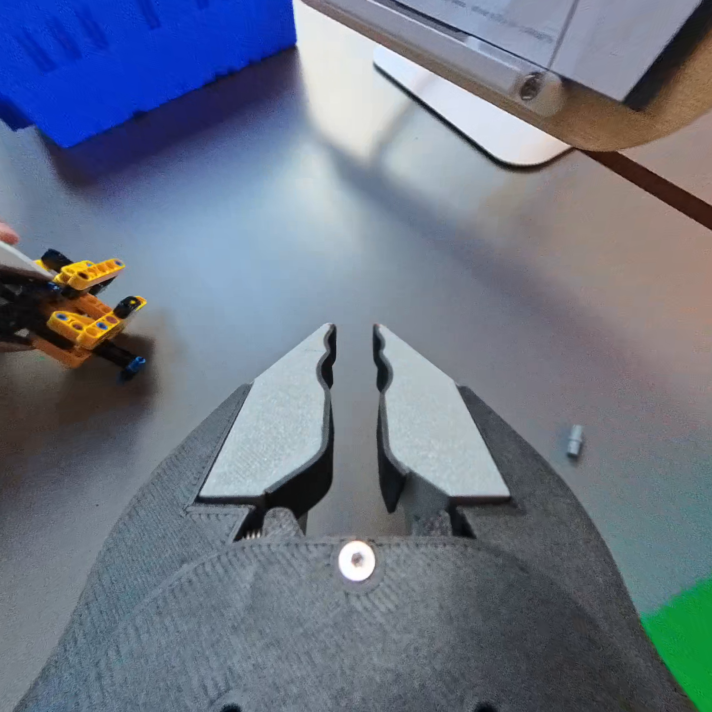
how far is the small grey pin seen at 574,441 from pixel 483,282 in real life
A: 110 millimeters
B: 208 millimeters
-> A
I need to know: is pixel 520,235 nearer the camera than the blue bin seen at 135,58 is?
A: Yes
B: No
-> A
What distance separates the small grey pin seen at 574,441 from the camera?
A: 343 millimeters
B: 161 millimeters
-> B
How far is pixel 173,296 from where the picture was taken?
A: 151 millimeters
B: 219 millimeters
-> B
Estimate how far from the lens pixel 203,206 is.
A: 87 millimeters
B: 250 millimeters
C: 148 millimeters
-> B
